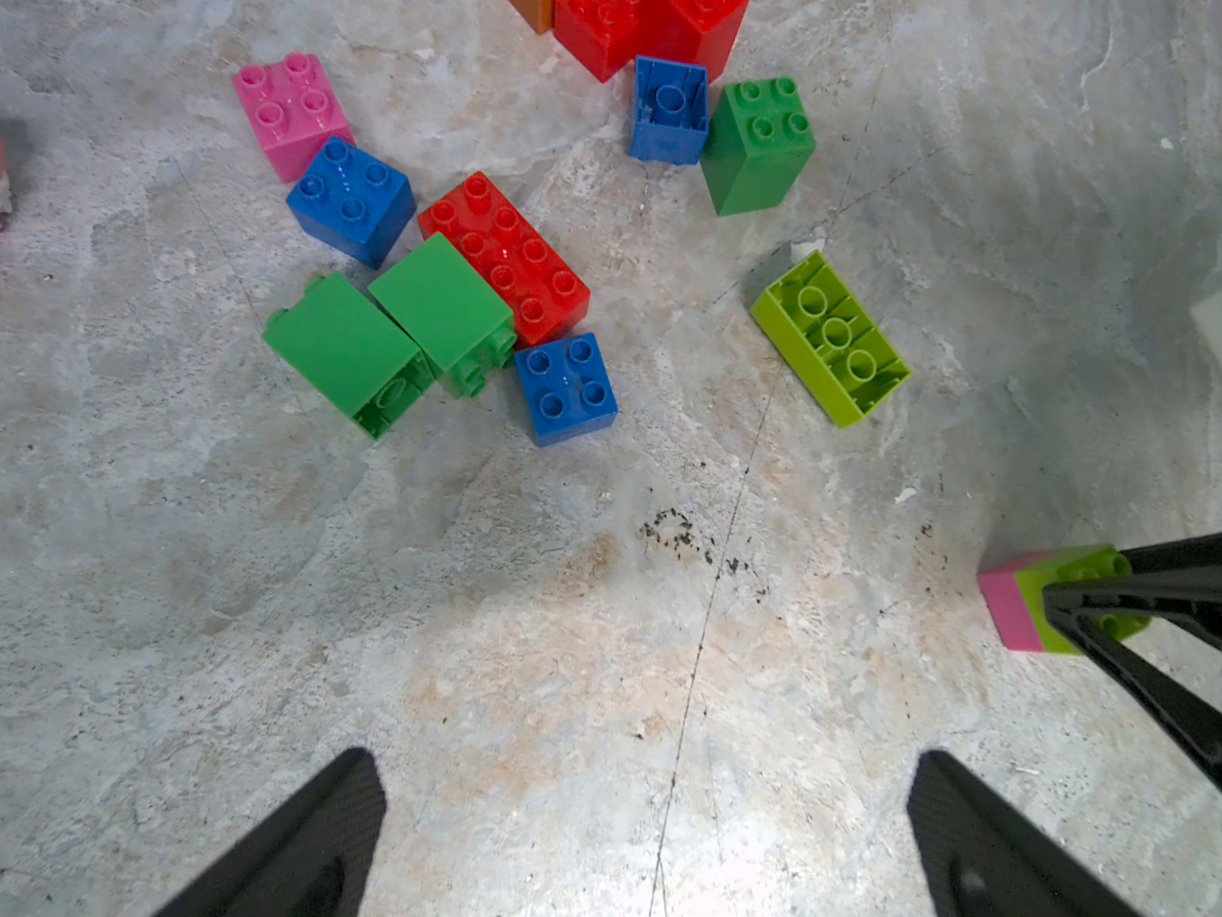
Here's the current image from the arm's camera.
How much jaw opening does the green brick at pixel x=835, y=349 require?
About 3.9 cm.
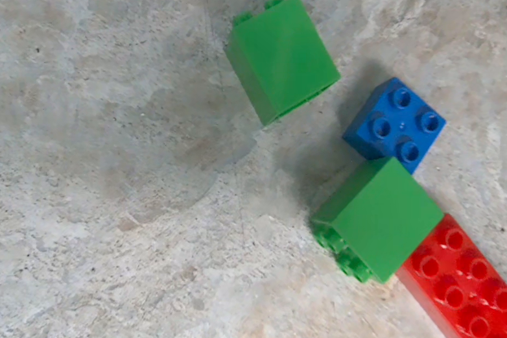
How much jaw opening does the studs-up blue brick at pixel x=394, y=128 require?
About 3.5 cm.
